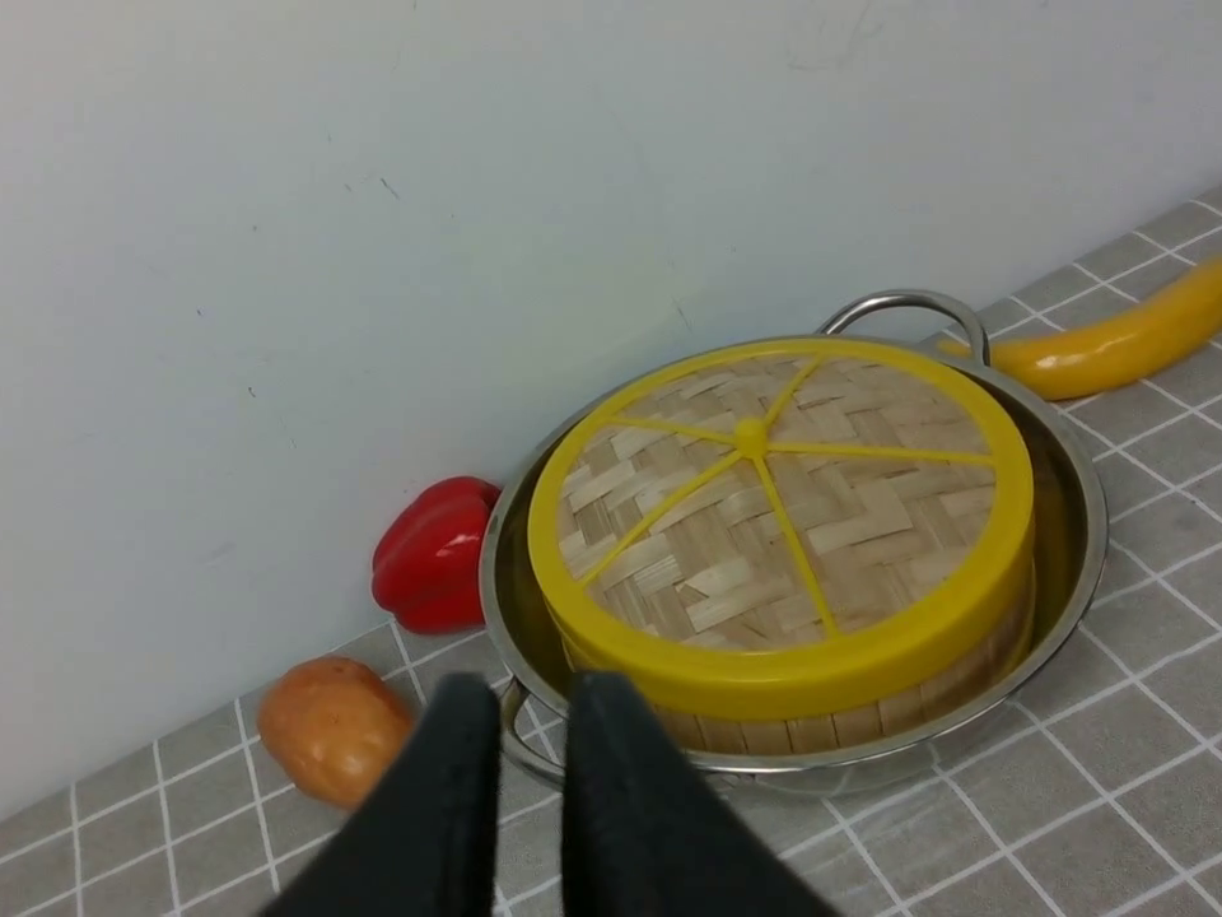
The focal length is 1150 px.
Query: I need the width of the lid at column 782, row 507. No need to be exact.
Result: roughly 0.21 m
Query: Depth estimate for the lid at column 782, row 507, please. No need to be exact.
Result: roughly 0.47 m
